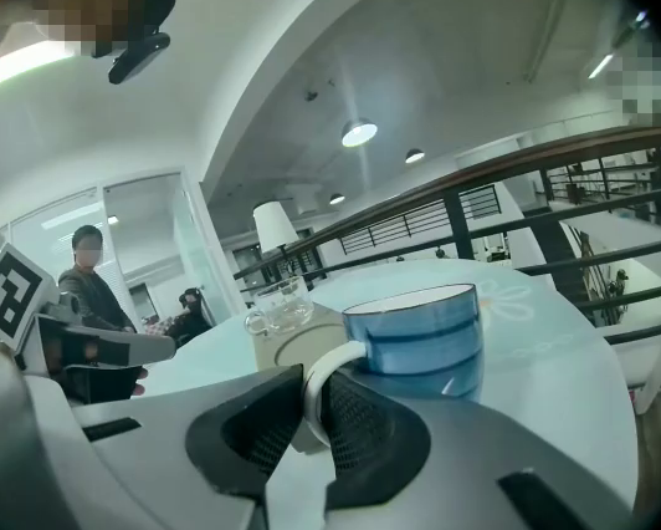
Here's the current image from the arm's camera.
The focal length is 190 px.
> How far away from the viewer does the blue cup at (x=413, y=331) sit?
8.0 centimetres
> what is distance of the spot at pixel (x=268, y=163) to the camera
368.6 centimetres
> Which has the larger distance to the camera, the spot at pixel (x=399, y=265) or the spot at pixel (x=163, y=151)?
the spot at pixel (x=163, y=151)
> What distance is there between the spot at pixel (x=410, y=284) and the blue cup at (x=413, y=331)?
36.6 centimetres
> Taking 100 centimetres as the threshold, is the spot at pixel (x=410, y=284) beyond it from the camera? Answer yes or no.
no
